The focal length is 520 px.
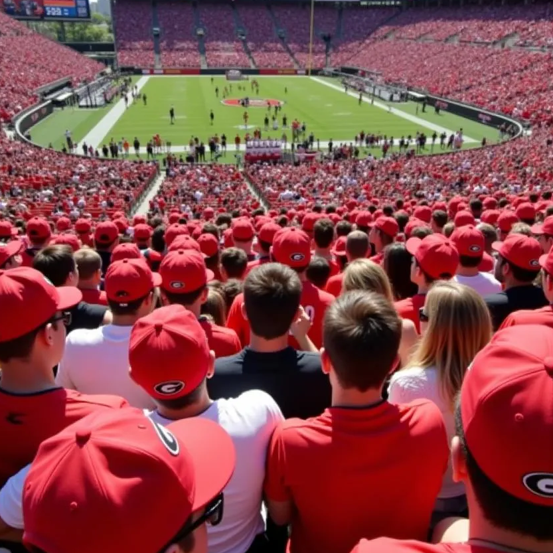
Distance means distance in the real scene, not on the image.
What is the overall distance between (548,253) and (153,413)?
3.56m

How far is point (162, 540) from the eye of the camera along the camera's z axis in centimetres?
154

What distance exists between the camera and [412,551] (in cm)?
155

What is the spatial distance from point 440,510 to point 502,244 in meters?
3.37

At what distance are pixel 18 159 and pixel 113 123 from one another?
1461 centimetres

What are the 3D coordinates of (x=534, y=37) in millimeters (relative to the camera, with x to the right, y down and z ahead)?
(25680, -23767, 50933)

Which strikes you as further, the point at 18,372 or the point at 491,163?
the point at 491,163

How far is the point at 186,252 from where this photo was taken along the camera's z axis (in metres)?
4.92

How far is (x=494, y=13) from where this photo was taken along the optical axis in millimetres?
61561

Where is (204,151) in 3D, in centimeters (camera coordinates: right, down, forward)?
(-484, -848, 3501)

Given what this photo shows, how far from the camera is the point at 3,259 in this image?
6088mm

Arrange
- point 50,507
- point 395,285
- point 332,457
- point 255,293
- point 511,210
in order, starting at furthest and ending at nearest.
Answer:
point 511,210 → point 395,285 → point 255,293 → point 332,457 → point 50,507

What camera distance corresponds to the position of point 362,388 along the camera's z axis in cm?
261

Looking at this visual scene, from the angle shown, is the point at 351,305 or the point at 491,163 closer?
the point at 351,305

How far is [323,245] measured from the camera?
7.24 metres

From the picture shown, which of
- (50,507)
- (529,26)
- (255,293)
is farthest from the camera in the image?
(529,26)

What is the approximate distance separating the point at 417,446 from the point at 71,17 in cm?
8242

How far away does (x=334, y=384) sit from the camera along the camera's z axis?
269 centimetres

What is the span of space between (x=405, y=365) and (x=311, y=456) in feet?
5.26

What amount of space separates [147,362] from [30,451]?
737 millimetres

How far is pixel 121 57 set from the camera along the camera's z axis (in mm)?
70732

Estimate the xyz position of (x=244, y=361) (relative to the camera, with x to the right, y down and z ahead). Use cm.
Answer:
(-22, 58, 354)

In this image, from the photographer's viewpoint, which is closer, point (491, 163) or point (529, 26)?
point (491, 163)
